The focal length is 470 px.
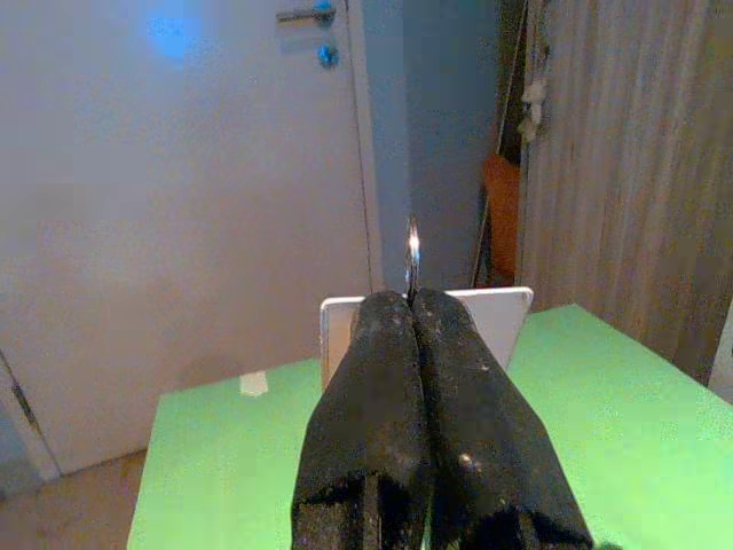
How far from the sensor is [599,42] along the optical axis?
769mm

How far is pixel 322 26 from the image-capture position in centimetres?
97.2

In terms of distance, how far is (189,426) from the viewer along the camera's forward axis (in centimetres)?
50.7

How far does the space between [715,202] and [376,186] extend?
2.315 ft

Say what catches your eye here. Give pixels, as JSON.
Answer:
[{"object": "metal key ring", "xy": [412, 253]}]

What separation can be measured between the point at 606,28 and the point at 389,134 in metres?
0.513

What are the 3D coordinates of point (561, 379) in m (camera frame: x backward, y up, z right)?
(-0.545, -0.120, 0.224)

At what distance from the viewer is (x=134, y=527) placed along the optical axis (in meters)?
0.400

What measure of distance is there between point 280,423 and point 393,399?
47.4 centimetres

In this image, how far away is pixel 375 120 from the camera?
1.102m

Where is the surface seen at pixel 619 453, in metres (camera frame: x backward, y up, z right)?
(-0.444, -0.169, 0.238)

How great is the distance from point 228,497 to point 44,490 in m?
0.901

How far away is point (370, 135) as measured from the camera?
1.108 meters

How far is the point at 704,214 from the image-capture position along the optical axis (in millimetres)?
685

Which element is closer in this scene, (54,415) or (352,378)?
(352,378)

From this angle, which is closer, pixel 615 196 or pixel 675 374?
pixel 675 374

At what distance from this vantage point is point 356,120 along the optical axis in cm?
108.1

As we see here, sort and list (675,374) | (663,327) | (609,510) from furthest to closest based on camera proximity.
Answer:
(663,327), (675,374), (609,510)
